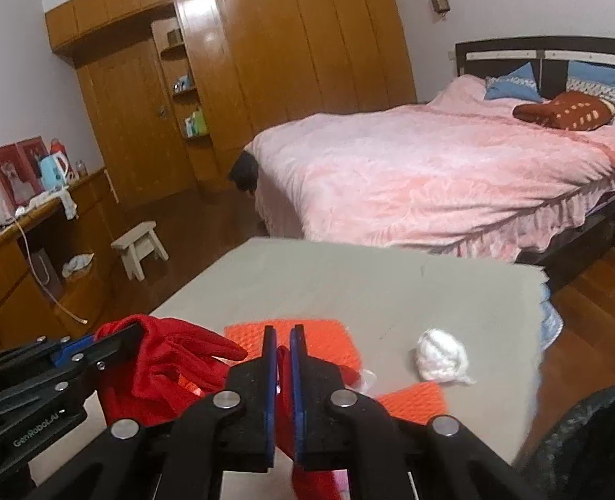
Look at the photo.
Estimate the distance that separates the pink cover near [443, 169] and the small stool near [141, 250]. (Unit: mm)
Best guess: 1748 mm.
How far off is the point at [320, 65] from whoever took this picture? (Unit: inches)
118 in or so.
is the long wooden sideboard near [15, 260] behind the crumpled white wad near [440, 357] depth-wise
Yes.
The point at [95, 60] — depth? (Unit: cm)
267 cm, roughly.
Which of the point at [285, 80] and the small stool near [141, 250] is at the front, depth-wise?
The small stool near [141, 250] is nearer the lens.
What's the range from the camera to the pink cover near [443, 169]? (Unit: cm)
About 82 cm from the camera.
